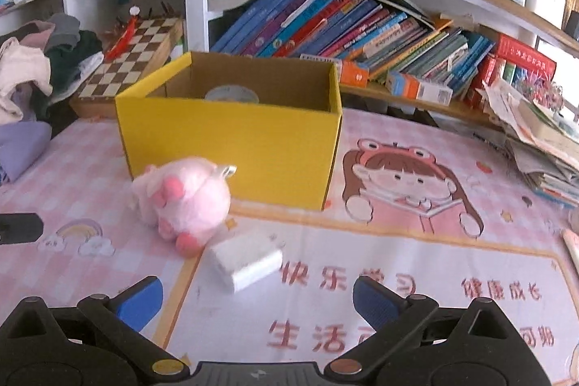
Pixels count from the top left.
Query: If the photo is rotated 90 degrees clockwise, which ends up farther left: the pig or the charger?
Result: the charger
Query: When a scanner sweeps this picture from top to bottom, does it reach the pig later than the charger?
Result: no
